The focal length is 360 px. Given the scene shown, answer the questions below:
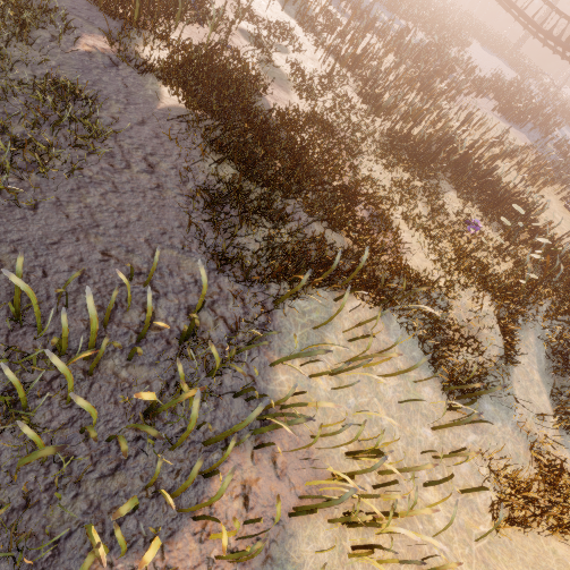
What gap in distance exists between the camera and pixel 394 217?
11.6 m

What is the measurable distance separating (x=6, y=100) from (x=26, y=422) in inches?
227

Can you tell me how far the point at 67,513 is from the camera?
3380 millimetres

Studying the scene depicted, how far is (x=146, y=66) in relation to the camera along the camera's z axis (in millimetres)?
8621

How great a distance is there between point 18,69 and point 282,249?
6.09 meters

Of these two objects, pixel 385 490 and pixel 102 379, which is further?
pixel 385 490

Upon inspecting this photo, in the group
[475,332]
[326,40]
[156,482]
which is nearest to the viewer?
[156,482]

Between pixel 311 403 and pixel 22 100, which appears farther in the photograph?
pixel 22 100

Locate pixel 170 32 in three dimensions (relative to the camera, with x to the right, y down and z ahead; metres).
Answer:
(-3.17, -6.92, 9.90)

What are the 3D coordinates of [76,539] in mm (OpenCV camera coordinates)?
(-1994, 2434, 3300)

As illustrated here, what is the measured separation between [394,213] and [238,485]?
9561 mm

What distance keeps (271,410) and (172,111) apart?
7065mm

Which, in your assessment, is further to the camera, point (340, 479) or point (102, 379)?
point (340, 479)

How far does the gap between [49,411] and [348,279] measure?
5624 millimetres

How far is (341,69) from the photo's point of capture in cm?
1597

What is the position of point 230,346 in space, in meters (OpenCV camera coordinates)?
(-0.85, 0.94, 5.49)

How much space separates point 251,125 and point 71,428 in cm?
800

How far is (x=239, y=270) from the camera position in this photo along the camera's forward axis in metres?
6.49

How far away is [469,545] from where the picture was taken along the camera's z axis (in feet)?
21.3

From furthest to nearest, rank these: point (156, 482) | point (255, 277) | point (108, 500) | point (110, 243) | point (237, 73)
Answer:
point (237, 73) > point (255, 277) > point (110, 243) > point (156, 482) > point (108, 500)

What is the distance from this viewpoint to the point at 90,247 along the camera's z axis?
5.26m

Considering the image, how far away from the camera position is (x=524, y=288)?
1141 cm

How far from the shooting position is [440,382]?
8495mm
